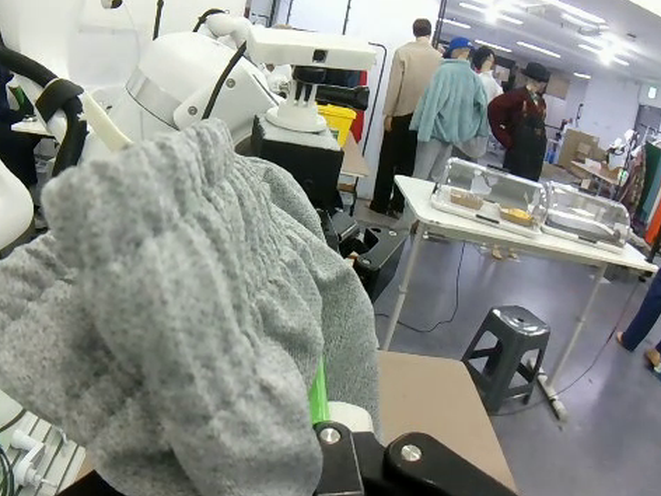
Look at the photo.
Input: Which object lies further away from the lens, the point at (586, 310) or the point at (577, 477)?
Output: The point at (586, 310) lies farther out.
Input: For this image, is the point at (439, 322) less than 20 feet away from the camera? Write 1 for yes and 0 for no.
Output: 1
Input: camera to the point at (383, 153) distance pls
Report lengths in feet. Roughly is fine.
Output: Somewhere near 14 feet.
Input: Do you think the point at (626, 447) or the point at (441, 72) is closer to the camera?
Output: The point at (626, 447), by the look of it.
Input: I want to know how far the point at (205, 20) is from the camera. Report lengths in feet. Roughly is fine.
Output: Somewhere near 7 feet.
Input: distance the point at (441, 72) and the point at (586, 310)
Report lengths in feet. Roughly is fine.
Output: Estimated: 7 feet.
